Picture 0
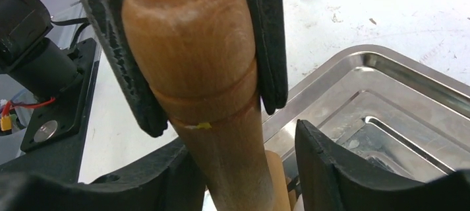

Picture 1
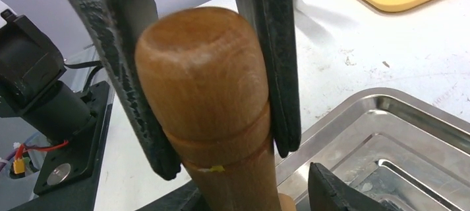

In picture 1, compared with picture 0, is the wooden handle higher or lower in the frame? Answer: Lower.
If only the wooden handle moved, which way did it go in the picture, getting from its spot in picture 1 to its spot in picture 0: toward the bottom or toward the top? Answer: Toward the top.
